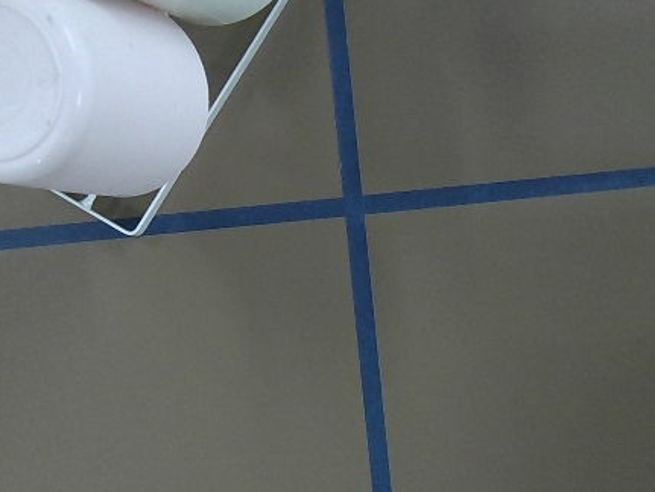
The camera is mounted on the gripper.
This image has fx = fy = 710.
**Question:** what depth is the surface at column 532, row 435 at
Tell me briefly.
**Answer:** Roughly 0.366 m.

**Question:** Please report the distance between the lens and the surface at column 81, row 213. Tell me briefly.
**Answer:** I'd estimate 0.355 m.

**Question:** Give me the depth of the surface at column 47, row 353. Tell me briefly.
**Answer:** The surface at column 47, row 353 sits about 0.351 m away.

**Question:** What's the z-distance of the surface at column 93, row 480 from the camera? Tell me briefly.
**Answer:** Approximately 0.351 m.

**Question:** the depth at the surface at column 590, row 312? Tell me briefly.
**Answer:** The depth is 0.370 m.

